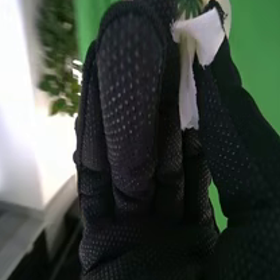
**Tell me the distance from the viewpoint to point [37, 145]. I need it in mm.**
approximately 2631 mm

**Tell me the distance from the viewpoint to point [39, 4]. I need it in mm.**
approximately 2459 mm

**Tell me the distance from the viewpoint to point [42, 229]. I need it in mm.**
approximately 2806 mm

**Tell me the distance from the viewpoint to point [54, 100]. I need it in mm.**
approximately 2772 mm

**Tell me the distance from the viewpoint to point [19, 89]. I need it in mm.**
approximately 2473 mm

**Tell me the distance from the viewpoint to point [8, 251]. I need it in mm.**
approximately 2482 mm

